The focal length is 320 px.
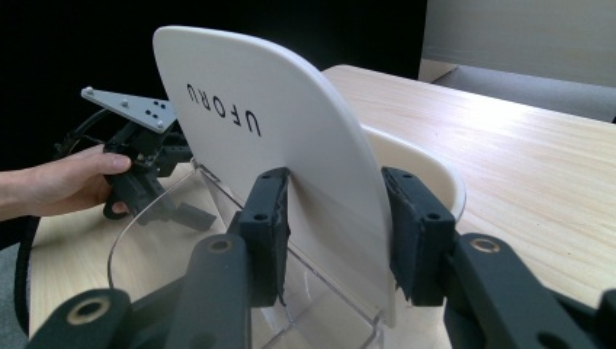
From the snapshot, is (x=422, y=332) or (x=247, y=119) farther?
(x=422, y=332)

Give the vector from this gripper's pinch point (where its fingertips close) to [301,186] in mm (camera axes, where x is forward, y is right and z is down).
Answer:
(5, -11, -2)

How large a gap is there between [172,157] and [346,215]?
31.9 cm

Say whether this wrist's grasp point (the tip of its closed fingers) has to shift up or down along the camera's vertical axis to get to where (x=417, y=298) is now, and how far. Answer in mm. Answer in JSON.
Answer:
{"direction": "down", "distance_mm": 25}

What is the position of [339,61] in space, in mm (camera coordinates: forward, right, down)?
(1194, 120, -425)

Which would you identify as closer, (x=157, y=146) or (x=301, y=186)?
(x=301, y=186)

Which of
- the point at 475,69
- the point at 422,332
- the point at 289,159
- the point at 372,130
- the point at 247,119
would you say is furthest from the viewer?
the point at 475,69

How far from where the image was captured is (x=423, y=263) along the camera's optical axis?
0.076 m

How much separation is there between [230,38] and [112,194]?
33.5 centimetres

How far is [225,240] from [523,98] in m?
1.819

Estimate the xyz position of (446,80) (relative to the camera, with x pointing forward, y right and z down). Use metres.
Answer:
(1.805, 0.799, -0.536)

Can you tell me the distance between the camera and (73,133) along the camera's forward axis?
0.332 metres

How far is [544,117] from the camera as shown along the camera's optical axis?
0.416m

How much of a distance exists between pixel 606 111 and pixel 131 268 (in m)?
1.780

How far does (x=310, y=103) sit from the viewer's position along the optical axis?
85 millimetres

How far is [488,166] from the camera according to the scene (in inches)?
13.93

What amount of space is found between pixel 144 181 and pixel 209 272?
296 millimetres

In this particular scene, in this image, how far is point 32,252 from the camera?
0.366 metres

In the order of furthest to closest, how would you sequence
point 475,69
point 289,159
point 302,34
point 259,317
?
point 475,69
point 302,34
point 259,317
point 289,159

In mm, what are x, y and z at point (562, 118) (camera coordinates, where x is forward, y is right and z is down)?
(405, 330, -72)

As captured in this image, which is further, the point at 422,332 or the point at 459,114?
the point at 459,114

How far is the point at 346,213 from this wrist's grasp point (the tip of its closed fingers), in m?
0.018

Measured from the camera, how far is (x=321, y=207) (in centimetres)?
11.0

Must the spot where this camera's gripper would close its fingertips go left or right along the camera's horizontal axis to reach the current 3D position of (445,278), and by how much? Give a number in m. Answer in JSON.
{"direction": "right", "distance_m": 0.024}

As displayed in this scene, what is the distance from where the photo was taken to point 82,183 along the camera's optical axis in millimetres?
308

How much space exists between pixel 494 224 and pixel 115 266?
11.86 inches

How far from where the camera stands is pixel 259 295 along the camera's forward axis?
0.079 metres
